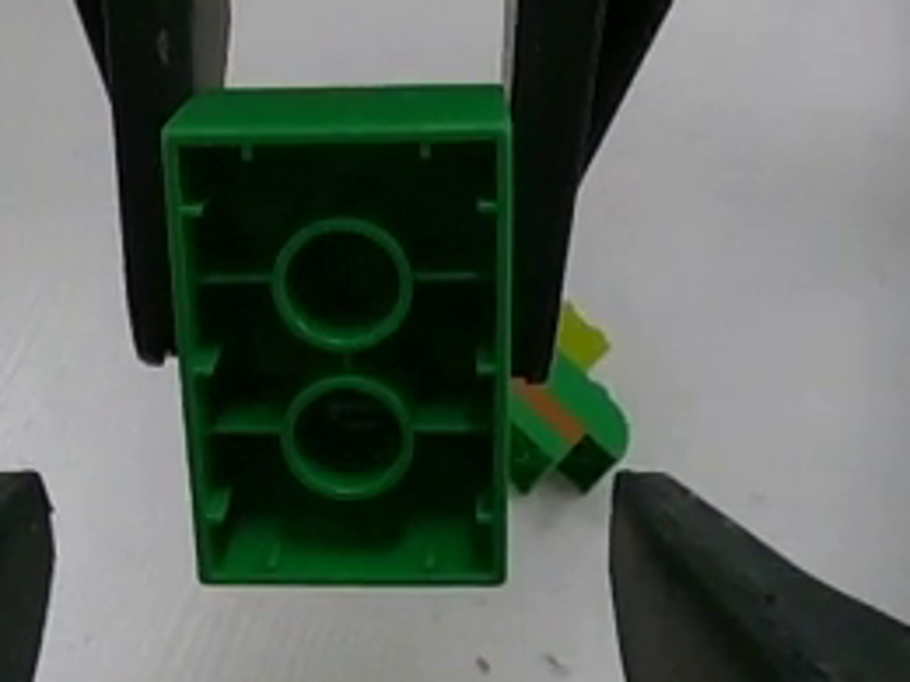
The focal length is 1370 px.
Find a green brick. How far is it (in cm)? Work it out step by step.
Location: (337, 211)
Endpoints: (337, 92), (337, 582)
Apparent size = 582 - 92 = 490 px
Real size ≈ 4.9 cm
Distance from the camera = focal length × real size / apparent size = 1370 × 4.9 / 490 = 13.7 cm
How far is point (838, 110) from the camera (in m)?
0.68
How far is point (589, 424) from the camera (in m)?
0.51
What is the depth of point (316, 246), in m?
0.13
